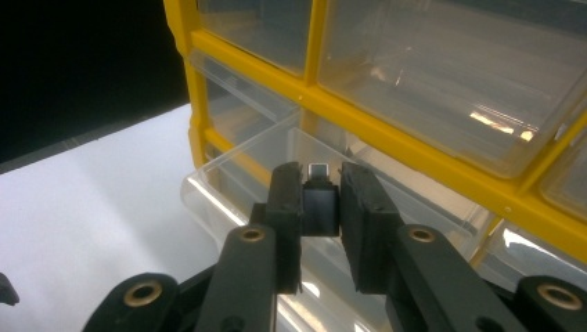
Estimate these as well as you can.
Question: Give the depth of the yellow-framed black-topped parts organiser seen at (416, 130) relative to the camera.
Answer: It's roughly 0.153 meters from the lens.

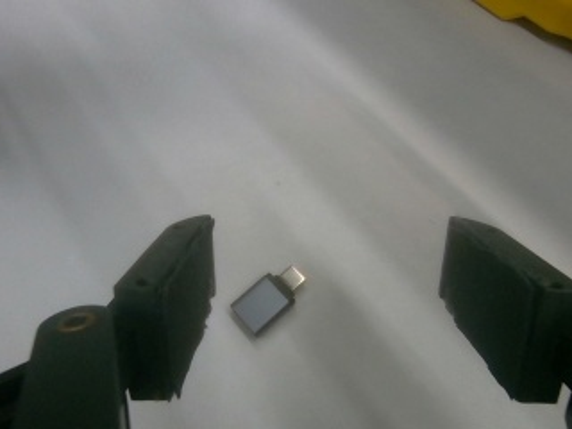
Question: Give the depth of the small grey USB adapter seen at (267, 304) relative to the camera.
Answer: It's roughly 0.134 meters from the lens.

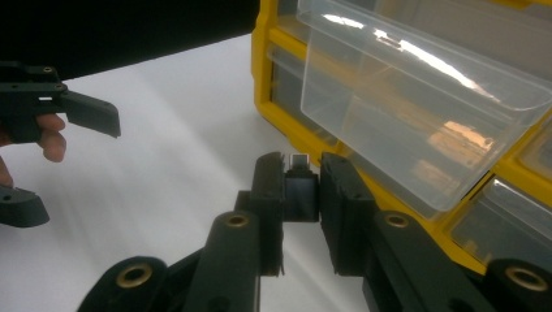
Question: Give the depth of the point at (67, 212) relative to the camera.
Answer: It's roughly 0.264 meters from the lens.

